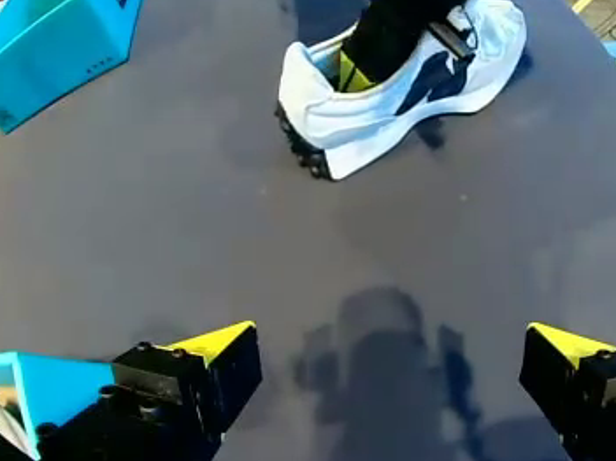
(1) How far is the surface at (506, 28) from where the picture was taken? [centimetres]
Solution: roughly 28.4 cm
(2) What's the camera's distance to the surface at (99, 239)? [centimetres]
Solution: roughly 36.9 cm
(3) How far is the surface at (204, 449) from where the picture was taken? [centimetres]
Solution: roughly 7.7 cm
